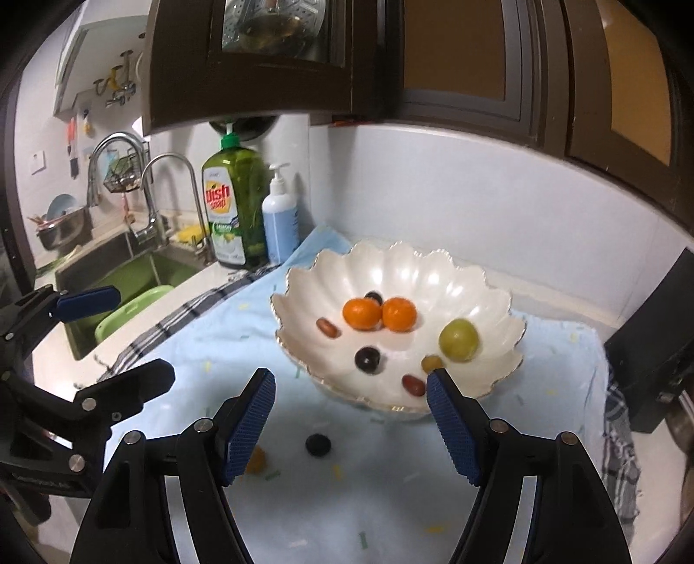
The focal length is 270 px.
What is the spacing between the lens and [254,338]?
12.67 inches

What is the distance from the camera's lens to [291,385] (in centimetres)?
27.1

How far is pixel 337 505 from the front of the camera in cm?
16.9

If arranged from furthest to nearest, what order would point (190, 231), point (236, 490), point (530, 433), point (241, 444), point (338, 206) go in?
point (190, 231) > point (338, 206) > point (530, 433) > point (236, 490) > point (241, 444)

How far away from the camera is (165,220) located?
0.71 m

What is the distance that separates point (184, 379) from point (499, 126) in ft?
2.05

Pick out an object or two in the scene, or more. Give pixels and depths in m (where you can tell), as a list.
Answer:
- white scalloped bowl [304, 277]: 0.345 m
- black knife block [651, 356]
- green fruit [459, 340]: 0.271 m

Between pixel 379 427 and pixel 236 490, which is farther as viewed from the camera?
pixel 379 427

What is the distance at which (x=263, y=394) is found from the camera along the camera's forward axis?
0.10 metres

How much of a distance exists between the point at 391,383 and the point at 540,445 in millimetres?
211

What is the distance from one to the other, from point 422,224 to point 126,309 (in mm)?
792

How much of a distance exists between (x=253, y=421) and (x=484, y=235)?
0.38m

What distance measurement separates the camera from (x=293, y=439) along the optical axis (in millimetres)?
220

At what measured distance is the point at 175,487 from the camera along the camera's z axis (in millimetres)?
158

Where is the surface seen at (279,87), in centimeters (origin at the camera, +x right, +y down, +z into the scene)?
(-8.1, -23.9, 22.5)

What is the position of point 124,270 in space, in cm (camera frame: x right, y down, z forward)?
(-65.8, -8.2, 56.9)

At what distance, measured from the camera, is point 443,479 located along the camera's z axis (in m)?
0.18
